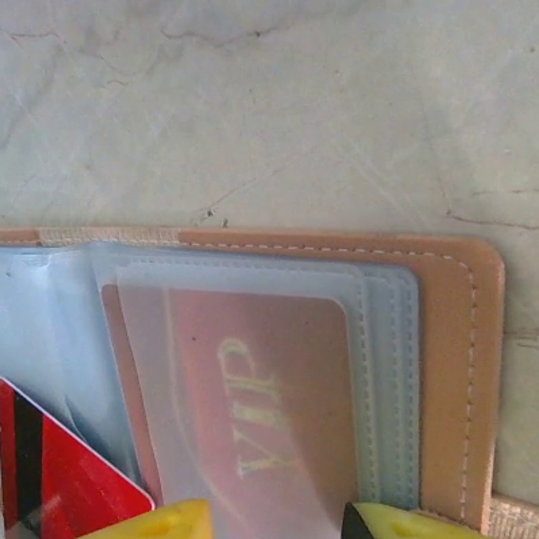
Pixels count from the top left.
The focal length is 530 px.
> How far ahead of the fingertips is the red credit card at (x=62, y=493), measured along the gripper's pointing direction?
3.6 cm
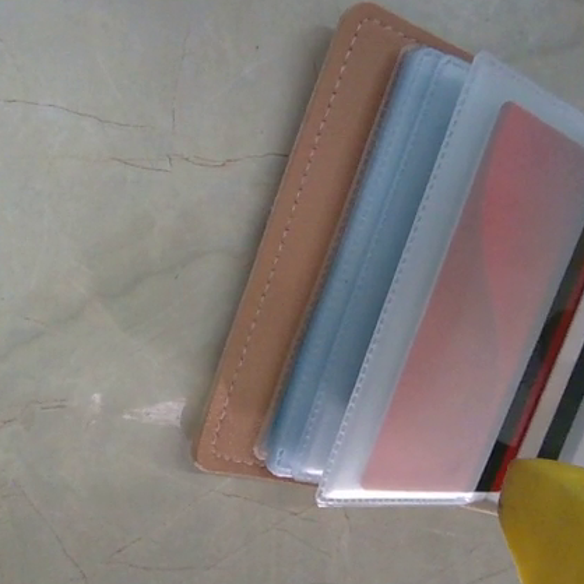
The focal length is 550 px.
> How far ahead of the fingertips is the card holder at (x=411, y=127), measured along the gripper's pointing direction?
5.0 cm
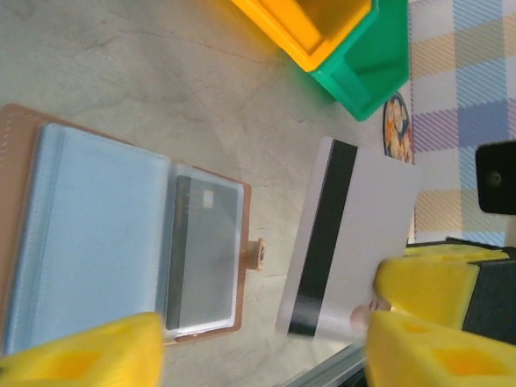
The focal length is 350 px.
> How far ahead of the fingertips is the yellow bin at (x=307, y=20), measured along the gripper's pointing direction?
21.6 cm
